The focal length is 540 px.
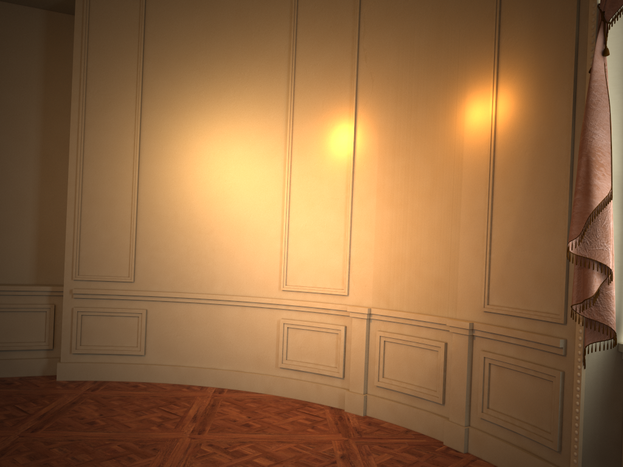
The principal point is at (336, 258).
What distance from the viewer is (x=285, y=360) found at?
494 cm

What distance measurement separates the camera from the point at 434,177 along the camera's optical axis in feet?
13.3

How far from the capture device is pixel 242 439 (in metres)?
3.73

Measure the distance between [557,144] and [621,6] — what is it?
0.75m

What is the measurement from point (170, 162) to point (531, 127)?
3.43 metres

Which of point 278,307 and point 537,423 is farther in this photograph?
point 278,307

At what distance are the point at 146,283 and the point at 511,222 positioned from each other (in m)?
3.53

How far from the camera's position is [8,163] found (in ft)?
17.9

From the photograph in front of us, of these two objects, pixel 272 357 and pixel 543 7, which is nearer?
pixel 543 7

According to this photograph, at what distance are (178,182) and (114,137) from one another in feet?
2.51

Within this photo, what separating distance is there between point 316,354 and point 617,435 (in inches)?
99.7

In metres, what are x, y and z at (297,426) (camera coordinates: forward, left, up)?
(4.08, 0.29, -1.27)

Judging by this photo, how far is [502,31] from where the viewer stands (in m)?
3.57

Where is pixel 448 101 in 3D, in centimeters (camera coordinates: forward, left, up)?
(397, -82, 115)

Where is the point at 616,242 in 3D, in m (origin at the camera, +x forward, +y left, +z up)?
(2.93, -1.52, 0.09)

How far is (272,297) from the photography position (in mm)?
5019

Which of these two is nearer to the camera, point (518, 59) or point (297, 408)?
point (518, 59)

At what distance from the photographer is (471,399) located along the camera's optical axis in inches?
146

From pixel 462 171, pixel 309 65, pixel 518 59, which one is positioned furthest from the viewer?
pixel 309 65

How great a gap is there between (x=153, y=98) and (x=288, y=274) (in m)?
2.20

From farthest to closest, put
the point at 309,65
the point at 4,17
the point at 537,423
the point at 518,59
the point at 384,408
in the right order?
the point at 4,17 → the point at 309,65 → the point at 384,408 → the point at 518,59 → the point at 537,423

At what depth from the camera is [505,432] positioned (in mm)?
3422

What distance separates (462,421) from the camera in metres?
3.70
